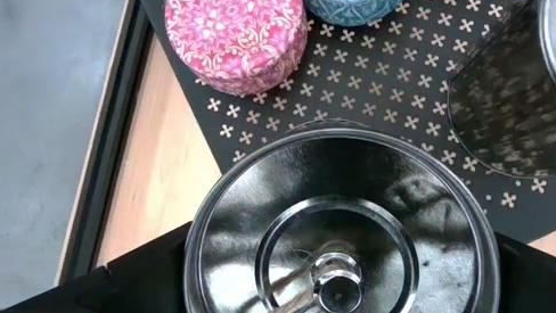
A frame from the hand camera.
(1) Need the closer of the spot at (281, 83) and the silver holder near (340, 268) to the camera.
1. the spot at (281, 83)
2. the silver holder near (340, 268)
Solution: 2.
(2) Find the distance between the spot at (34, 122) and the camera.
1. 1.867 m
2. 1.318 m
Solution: 2.
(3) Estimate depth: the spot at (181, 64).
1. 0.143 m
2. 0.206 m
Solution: 2.
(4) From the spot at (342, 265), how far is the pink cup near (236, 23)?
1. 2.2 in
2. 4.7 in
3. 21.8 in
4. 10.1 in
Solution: 2.
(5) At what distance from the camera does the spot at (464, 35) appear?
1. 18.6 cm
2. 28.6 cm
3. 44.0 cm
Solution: 1.
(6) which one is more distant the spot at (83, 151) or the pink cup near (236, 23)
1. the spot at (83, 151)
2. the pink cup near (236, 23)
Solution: 1.
